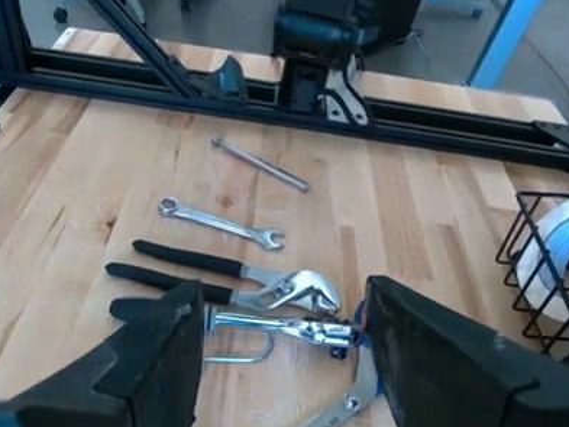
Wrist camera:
Of the surface at column 404, row 38 and the scissors at column 333, row 406, which sits deeper in the scene? Use a full sentence.
From the camera's viewpoint, the farther of the surface at column 404, row 38 and the scissors at column 333, row 406 is the surface at column 404, row 38.
So how far away from us is the surface at column 391, row 94 in this picture in millimetres? Use a full sentence.
In this image, the depth of the surface at column 391, row 94 is roughly 692 mm.
What's the camera's distance to the surface at column 323, row 323 in millimetres? Use a full sentence.
The surface at column 323, row 323 has a depth from the camera of 369 mm.
How far is the surface at column 391, row 94 to the scissors at column 333, row 406 in millimetres? Use a full sentence.
Going straight from the surface at column 391, row 94 to the scissors at column 333, row 406 covers 480 mm.
Give me the range from the camera to the surface at column 71, row 29. [millimetres] Use a full sentence.
The range from the camera to the surface at column 71, row 29 is 690 mm.
Has the surface at column 552, row 142 got more than 400 mm of space between it and the camera?
yes
At what distance from the camera does the surface at column 243, row 19 appear in millimetres? Use a full sentence.
From the viewpoint of this photo, the surface at column 243, row 19 is 2444 mm away.
What's the range from the camera to the surface at column 553, row 159 in millimetres? Use a full sentence.
Along the camera's viewing axis, the surface at column 553, row 159 is 621 mm out.
